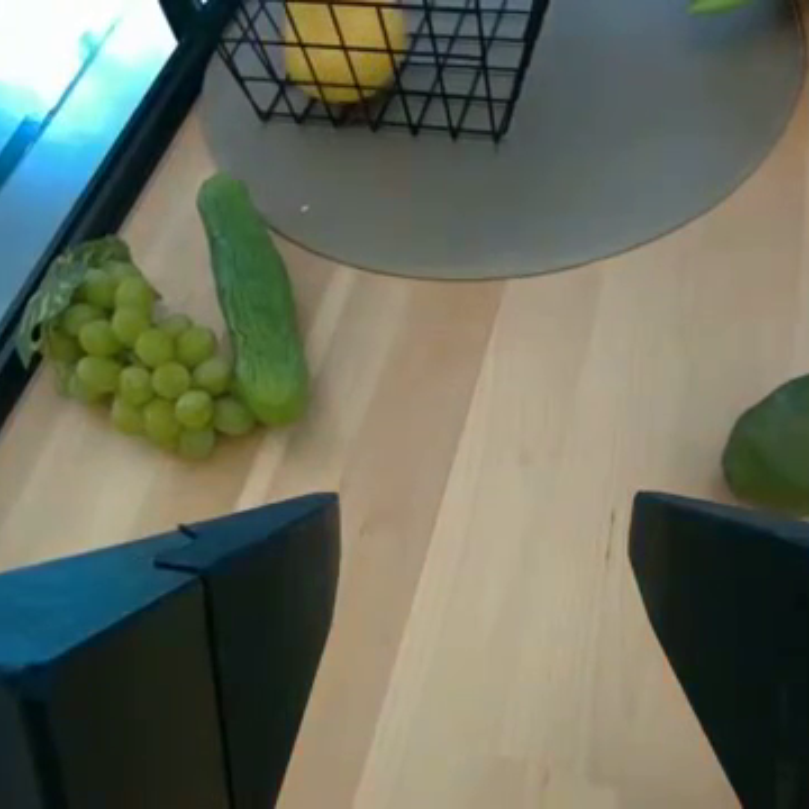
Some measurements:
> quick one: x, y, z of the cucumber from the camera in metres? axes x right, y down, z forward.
(-0.080, -0.039, 0.353)
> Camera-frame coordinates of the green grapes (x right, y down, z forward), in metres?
(-0.132, -0.015, 0.341)
